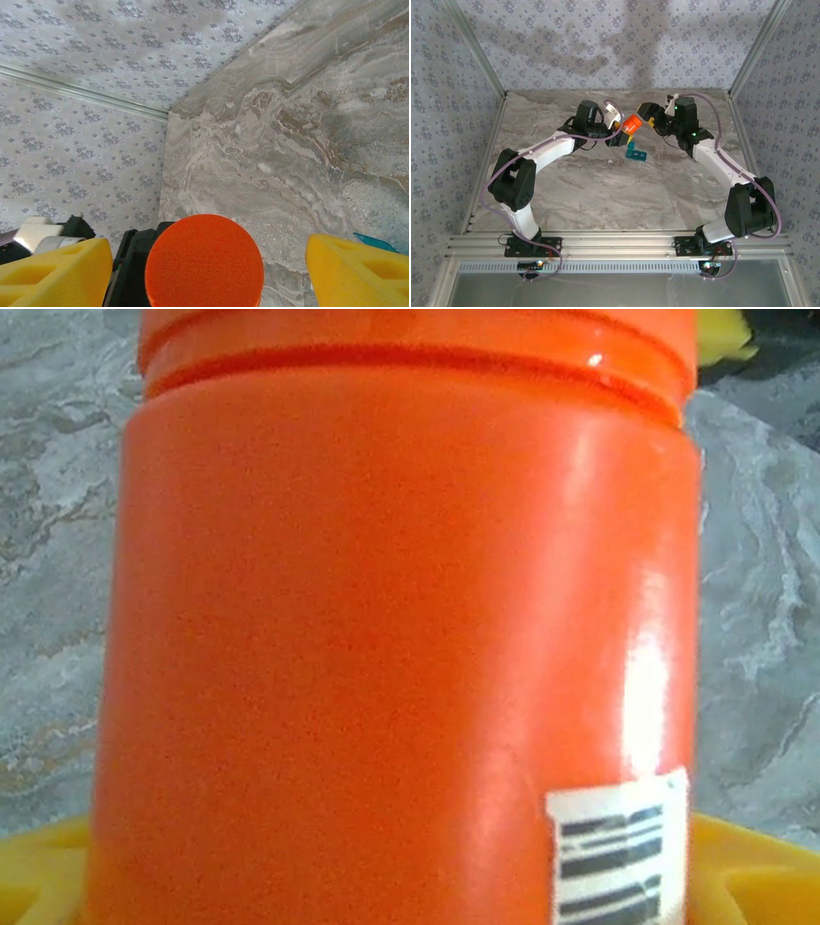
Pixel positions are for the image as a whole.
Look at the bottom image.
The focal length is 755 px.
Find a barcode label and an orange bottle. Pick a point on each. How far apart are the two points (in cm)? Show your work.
Barcode label: at (613, 885), depth: about 5.3 cm
Orange bottle: at (397, 617), depth: about 5.0 cm
Difference in the image plane: about 2.5 cm
Depth difference = 5.3 - 5.0 = 0.3 cm
Distance = sqrt(difference in the image plane^2 + depth difference^2) = sqrt(2.5^2 + 0.3^2) = 2.5 cm
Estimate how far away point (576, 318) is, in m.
0.05
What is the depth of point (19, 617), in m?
0.28
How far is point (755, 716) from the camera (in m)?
0.37
